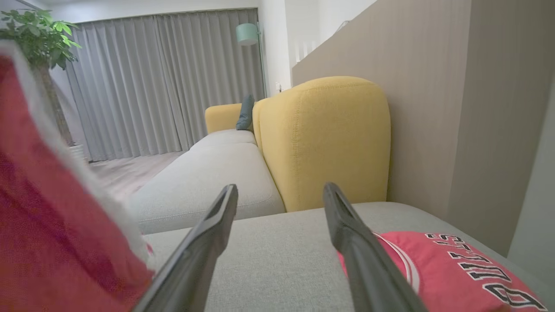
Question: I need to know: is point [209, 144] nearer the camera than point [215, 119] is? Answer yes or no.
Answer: yes

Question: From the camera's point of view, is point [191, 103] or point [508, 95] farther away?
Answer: point [191, 103]

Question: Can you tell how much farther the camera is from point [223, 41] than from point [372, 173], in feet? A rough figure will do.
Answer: around 9 feet

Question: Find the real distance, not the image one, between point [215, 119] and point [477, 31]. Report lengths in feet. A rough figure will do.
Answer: around 9 feet

